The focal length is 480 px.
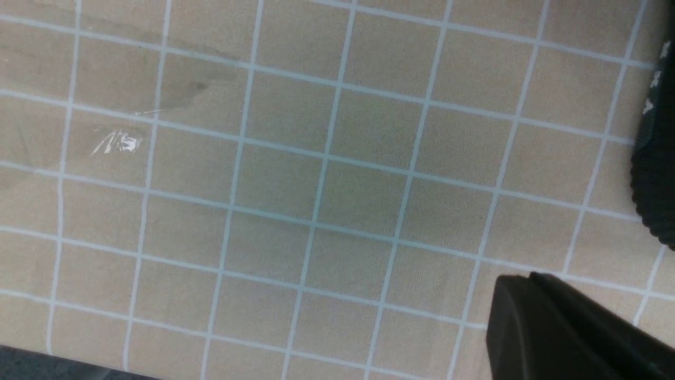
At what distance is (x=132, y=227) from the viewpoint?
0.284m

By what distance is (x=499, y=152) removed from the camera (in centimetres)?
26.5

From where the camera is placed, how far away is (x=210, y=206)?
27.9 cm

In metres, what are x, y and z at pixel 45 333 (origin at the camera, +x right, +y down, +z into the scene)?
(-0.184, 0.086, 0.297)

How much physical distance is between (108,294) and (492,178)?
23.8 centimetres

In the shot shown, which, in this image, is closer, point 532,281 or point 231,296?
point 532,281

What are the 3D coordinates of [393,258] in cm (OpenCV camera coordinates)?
(3.0, 3.6, 27.8)

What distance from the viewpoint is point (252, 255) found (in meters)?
0.282

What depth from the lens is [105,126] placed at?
10.80 inches

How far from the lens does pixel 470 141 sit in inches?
10.43

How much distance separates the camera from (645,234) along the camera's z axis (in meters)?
0.268

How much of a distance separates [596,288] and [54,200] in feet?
1.050

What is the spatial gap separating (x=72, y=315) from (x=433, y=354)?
0.726ft

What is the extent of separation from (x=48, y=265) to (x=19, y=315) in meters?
0.040

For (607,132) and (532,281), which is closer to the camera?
(532,281)

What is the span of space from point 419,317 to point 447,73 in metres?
0.141

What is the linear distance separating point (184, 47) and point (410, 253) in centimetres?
17.2

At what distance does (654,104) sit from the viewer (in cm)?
25.4

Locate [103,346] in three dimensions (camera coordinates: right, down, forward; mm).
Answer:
(-147, 93, 296)

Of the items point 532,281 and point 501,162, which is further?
point 501,162

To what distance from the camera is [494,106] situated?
0.857 feet
